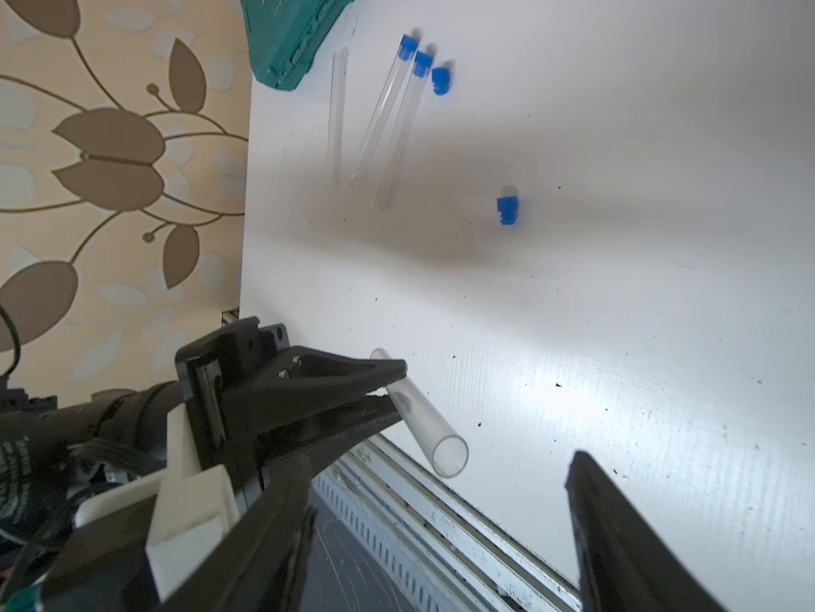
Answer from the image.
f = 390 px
- left or right to line up w/ the tube at pixel (408, 44)?
- Left.
- What move in the plane perpendicular to the gripper's axis makes the tool tip face the blue stopper at pixel (439, 73) head-on?
- Right by 0.2 inches and up by 2.7 inches.
- Range to the blue stopper at pixel (439, 73)?
- 14.3 inches.
- Looking at the wrist feed, should the fingers be moved up or down to point at the tube at pixel (408, 44)?
- Up.
